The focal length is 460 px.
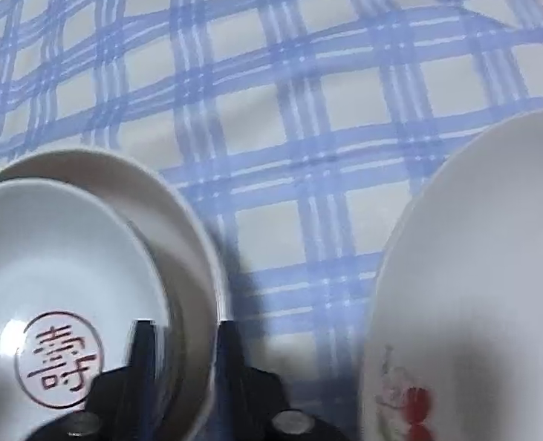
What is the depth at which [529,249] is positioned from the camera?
0.547 feet

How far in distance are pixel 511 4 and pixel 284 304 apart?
211mm

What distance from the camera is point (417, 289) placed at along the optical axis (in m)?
0.15

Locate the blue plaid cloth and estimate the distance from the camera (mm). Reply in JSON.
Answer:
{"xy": [335, 38], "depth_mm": 211}

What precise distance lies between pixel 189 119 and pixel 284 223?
0.07 m

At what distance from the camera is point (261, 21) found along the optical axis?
22.6 cm

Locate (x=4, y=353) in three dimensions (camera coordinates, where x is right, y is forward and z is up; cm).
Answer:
(-10.9, 16.1, -5.7)

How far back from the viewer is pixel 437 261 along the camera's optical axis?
15.9 cm

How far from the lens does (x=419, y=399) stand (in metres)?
0.15

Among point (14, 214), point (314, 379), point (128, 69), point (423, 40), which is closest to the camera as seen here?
point (14, 214)

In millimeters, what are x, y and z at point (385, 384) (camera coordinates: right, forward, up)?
(40, 145, -55)

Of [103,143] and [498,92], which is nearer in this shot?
[498,92]

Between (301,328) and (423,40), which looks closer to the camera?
(301,328)

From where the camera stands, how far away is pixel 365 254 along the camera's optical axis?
0.616ft

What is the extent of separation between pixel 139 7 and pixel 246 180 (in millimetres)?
142

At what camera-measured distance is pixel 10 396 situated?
156 mm

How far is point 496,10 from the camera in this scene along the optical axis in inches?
8.64

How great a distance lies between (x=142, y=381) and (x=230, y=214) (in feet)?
0.38
